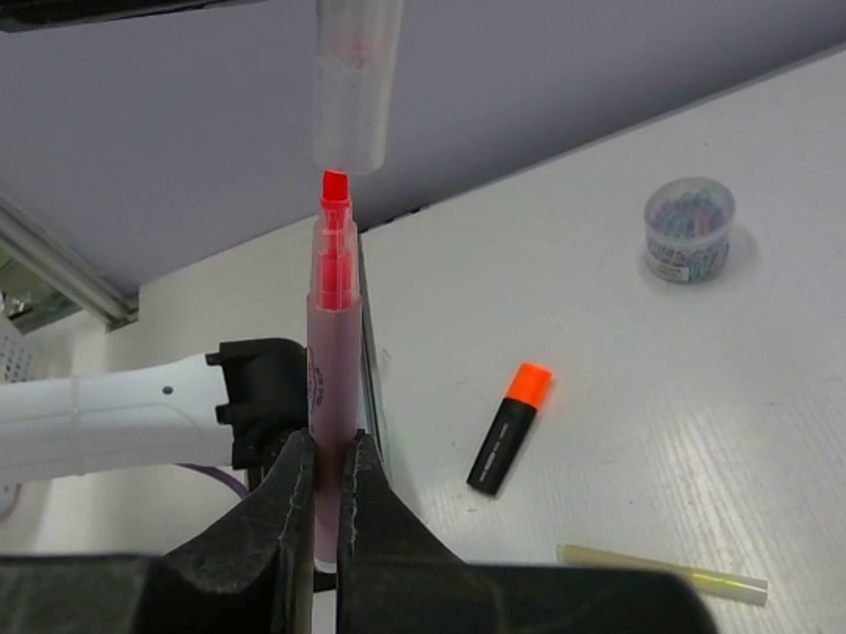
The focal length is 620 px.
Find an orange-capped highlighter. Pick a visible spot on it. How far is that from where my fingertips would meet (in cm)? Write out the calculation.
Where the fingertips would meet: at (335, 447), depth ≈ 14.9 cm
Orange-capped highlighter: at (509, 425), depth ≈ 45.8 cm
Forward = object depth - fingertip depth = 45.8 - 14.9 = 30.9 cm
Right of the fingertips ≈ 11.9 cm
Down from the fingertips ≈ 2.2 cm
Straight-line distance = sqrt(forward^2 + right^2 + down^2) = sqrt(30.9^2 + 11.9^2 + 2.2^2) = 33.2 cm
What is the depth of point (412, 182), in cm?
64.3
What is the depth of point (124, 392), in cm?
38.4
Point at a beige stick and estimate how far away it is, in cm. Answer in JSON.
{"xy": [727, 586], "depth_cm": 36.7}
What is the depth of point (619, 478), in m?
0.42
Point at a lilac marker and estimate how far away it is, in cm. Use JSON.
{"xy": [332, 367], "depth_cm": 12.5}
